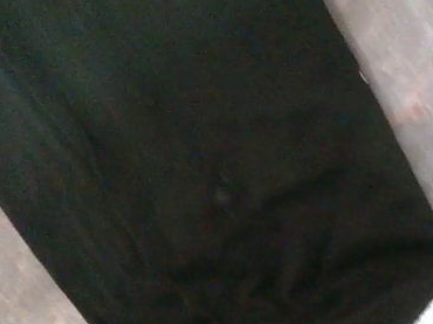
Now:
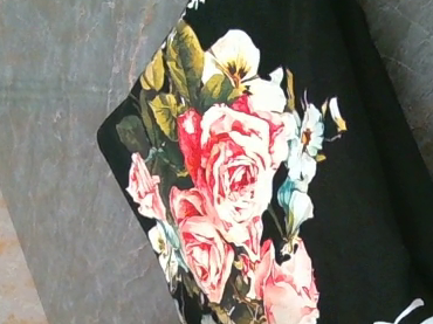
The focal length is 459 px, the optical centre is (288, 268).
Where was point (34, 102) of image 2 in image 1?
out of view
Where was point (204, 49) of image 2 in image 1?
out of view
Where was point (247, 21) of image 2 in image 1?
out of view
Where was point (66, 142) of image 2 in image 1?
out of view
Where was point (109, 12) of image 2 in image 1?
out of view
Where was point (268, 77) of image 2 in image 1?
out of view
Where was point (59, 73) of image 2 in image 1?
out of view
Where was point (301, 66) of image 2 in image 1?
out of view
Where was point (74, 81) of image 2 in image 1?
out of view
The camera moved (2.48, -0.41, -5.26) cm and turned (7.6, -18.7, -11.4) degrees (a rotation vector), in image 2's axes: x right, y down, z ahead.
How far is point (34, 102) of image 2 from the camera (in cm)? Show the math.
Match in image 1: out of view, so can't triangulate
Depth ~ 52.7 cm
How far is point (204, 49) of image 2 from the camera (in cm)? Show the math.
Match in image 1: out of view, so can't triangulate
Depth ~ 24.4 cm
